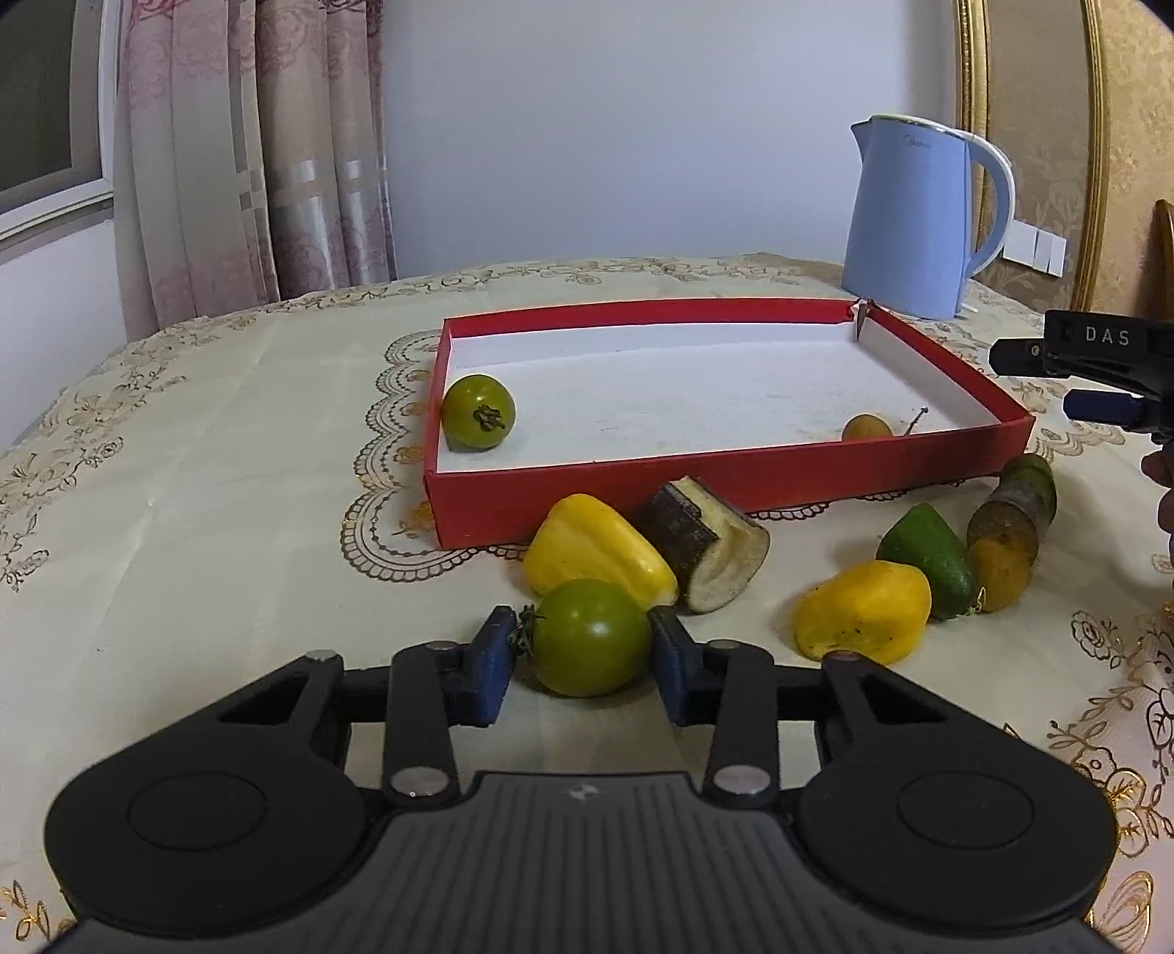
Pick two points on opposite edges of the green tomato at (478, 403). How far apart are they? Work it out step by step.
Physical span ≈ 3.4 cm
Endpoints: (478, 374), (478, 448)
Span in pixels = 448 - 374 = 74 px
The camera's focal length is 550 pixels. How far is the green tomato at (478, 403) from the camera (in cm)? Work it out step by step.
Distance = focal length × physical span / span in pixels = 550 × 3.4 / 74 = 25.3 cm
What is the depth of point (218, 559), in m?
0.19
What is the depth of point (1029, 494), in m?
0.18
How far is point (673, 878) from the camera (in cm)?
4.5
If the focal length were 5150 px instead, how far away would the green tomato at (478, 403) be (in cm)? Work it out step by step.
Distance = focal length × physical span / span in pixels = 5150 × 3.4 / 74 = 236.6 cm
